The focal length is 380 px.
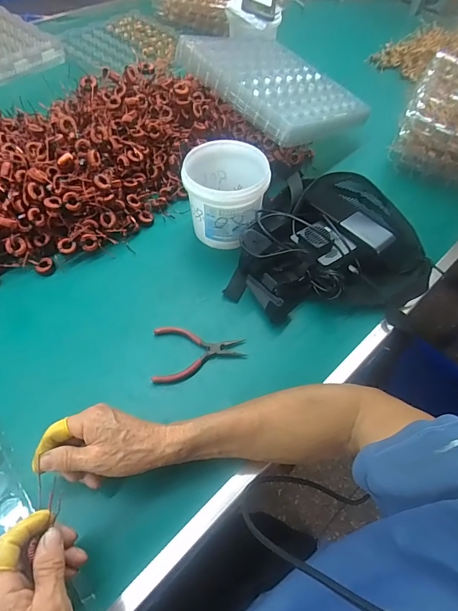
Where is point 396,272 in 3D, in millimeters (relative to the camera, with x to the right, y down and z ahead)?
(251, -50, 562)

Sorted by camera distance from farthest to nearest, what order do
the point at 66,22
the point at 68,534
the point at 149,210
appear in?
the point at 66,22 > the point at 149,210 > the point at 68,534

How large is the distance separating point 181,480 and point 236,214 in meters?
0.359

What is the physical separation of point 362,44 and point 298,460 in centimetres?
112.7

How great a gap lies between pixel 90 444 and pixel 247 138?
60.1cm

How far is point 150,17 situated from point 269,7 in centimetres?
40.5

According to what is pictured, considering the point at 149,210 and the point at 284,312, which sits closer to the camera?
the point at 284,312

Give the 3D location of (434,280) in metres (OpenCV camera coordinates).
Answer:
(0.311, -0.037, 0.565)

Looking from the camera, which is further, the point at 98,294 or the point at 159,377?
the point at 98,294

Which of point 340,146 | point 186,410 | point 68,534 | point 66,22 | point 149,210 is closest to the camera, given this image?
point 68,534

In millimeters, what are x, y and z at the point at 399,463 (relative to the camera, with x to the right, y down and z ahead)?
(133, 124, 291)

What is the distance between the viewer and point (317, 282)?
1.763ft

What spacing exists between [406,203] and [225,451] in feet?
2.036

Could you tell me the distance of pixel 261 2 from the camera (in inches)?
33.40

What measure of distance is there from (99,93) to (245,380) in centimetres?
53.1

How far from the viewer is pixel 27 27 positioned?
960 mm

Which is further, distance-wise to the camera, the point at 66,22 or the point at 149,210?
the point at 66,22

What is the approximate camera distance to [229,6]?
81.9cm

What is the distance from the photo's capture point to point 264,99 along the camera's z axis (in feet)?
2.108

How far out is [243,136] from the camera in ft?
2.341

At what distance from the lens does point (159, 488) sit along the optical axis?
1.376 feet

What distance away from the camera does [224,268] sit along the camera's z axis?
589mm

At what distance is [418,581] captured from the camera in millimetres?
229
